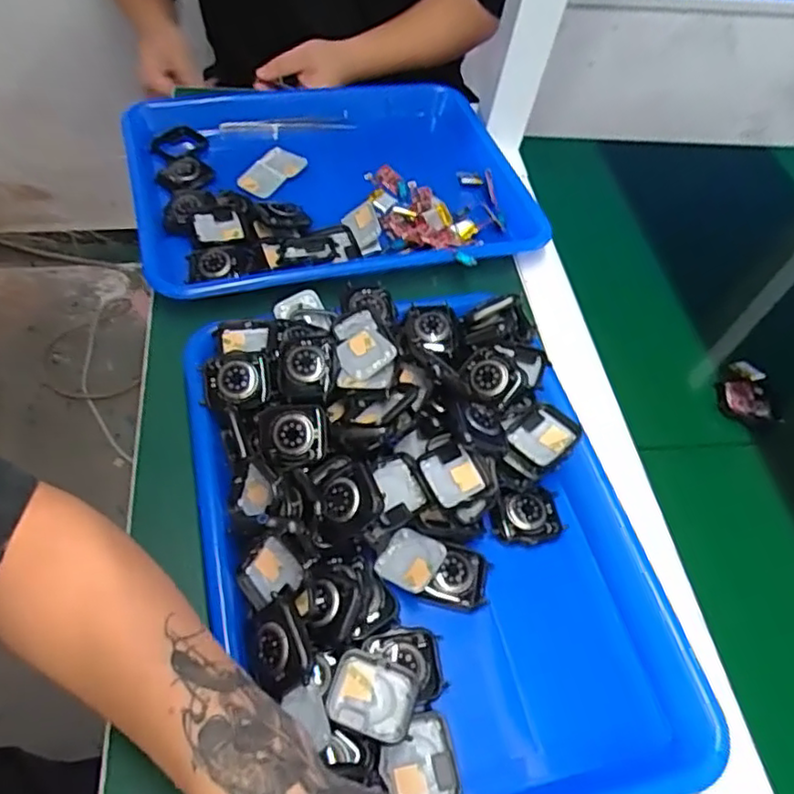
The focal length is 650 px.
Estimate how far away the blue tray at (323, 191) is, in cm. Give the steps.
Edge pixels: (139, 255), (536, 201)
Actual span ≈ 37.1 cm
Apparent span = √((536 − 139)² + (255 − 201)²) = 401 px
Distance = focal length × actual span ÷ apparent span = 650 × 37.1 ÷ 401 = 60.1 cm
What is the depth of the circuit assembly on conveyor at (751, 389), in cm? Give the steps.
Edge pixels: (748, 361), (748, 427)
Actual span ≈ 5.1 cm
Apparent span = 427 − 361 = 66 px
Distance = focal length × actual span ÷ apparent span = 650 × 5.1 ÷ 66 = 50.2 cm
